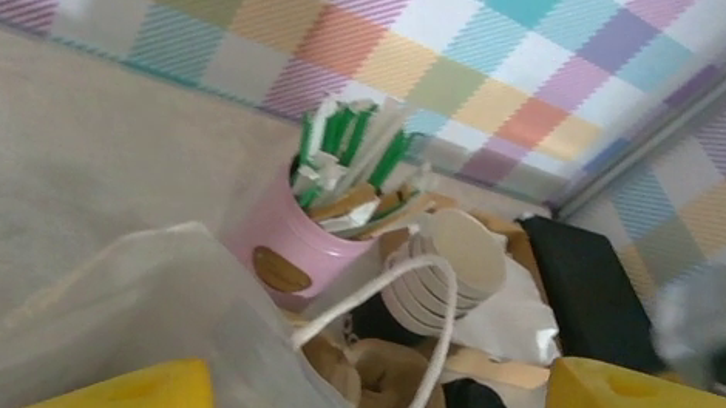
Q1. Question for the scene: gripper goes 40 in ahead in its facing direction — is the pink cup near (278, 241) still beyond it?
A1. no

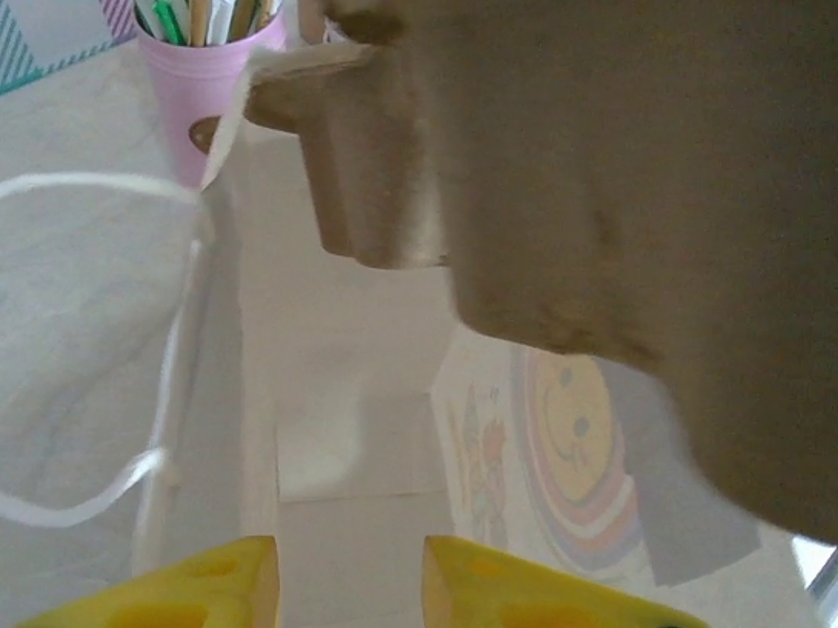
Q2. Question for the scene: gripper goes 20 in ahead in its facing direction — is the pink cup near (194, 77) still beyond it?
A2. no

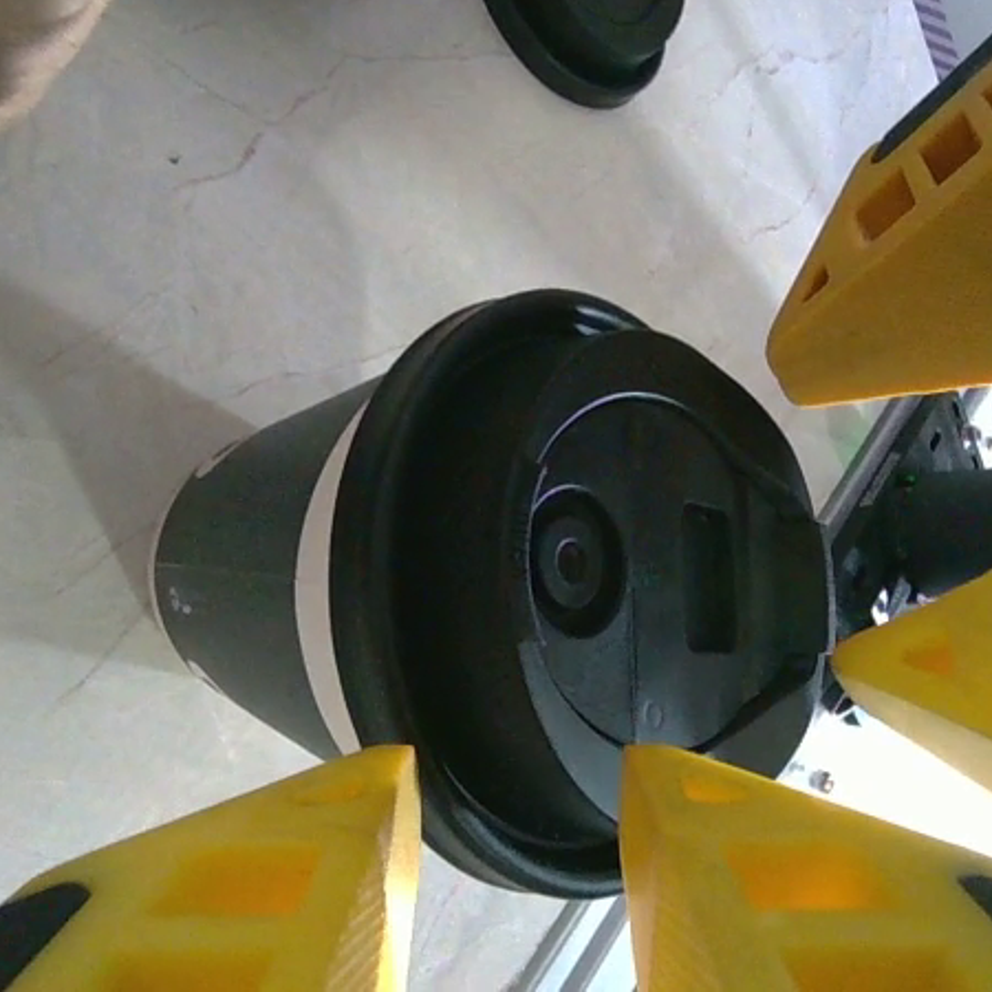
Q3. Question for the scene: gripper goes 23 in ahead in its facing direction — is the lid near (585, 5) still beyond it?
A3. no

